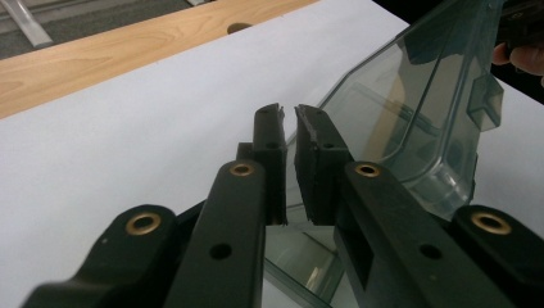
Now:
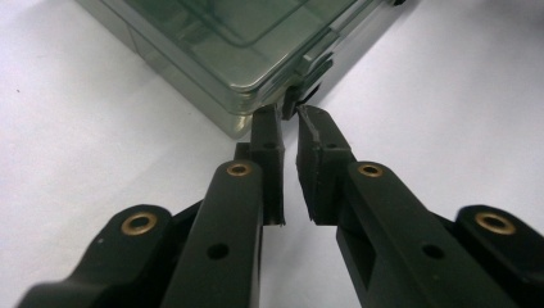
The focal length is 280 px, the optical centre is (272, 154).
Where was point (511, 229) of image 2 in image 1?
on the gripper
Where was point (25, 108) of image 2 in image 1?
out of view
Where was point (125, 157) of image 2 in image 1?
out of view
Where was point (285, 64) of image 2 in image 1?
out of view
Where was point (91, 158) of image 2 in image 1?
out of view
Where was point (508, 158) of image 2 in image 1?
out of view
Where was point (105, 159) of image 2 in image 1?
out of view
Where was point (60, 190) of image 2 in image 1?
out of view
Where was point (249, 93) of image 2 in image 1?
out of view
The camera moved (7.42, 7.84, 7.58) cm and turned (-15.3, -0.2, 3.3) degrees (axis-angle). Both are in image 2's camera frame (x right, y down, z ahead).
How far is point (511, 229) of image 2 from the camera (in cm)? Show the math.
In image 1: it moves with the camera, so can't triangulate
Depth by eye ~ 5.9 cm
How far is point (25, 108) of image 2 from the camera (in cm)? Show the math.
In image 1: out of view, so can't triangulate
Depth by eye ~ 12.0 cm
